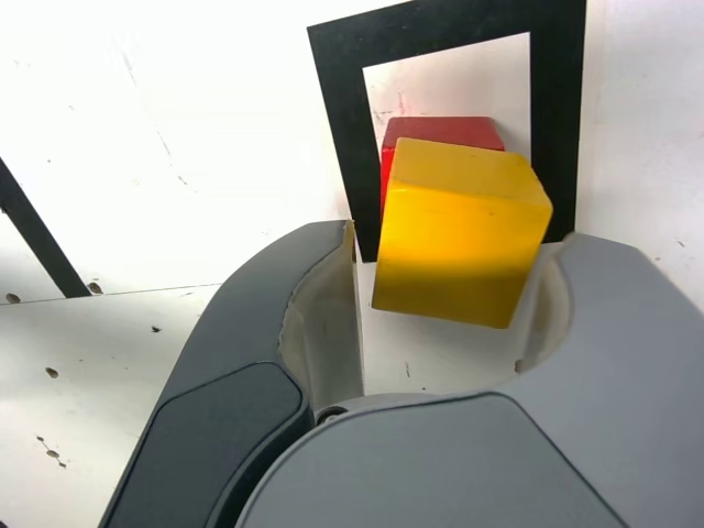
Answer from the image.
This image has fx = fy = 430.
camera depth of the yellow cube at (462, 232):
105 millimeters.
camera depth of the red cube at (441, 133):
158 millimeters.
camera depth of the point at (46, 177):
217 millimeters.
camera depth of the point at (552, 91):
161 millimeters.
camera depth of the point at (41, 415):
341 millimeters.
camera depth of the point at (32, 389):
324 millimeters.
